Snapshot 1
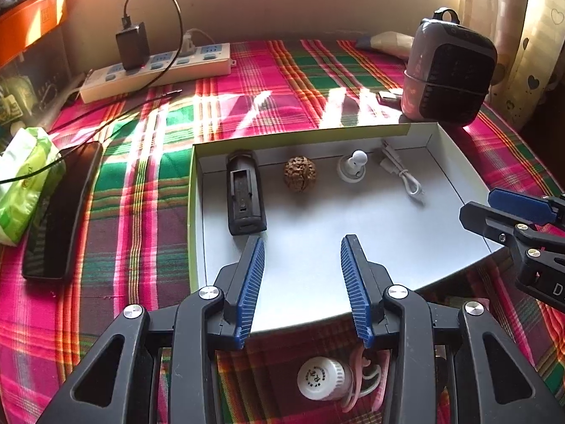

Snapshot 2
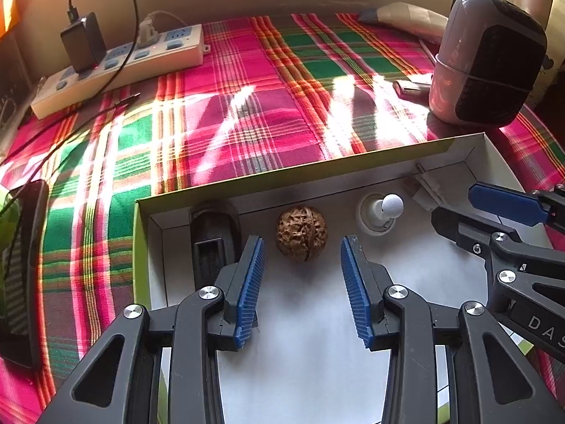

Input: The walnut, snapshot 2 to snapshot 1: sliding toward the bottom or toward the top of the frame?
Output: toward the top
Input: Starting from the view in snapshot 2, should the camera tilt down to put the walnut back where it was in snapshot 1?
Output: yes
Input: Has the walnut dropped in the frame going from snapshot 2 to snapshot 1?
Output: no
